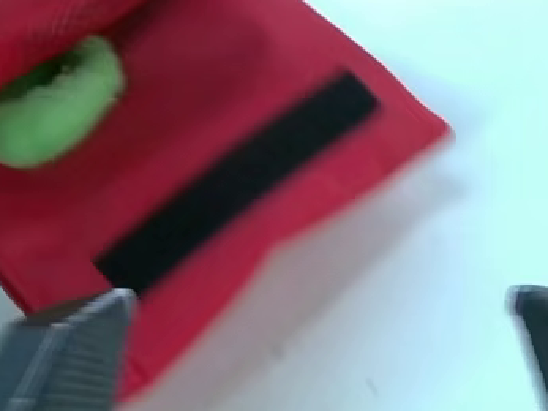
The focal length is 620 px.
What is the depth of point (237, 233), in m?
0.214
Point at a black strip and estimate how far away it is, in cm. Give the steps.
Location: (236, 182)
Edges: (219, 160), (253, 204)
Size in the image = √((253 - 219)² + (204 - 160)²) = 56 px
True size ≈ 2.1 cm
Depth = focal length · true size / size in the image = 620 · 2.1 / 56 = 23.2 cm
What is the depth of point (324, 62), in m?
0.243
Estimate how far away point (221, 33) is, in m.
0.246
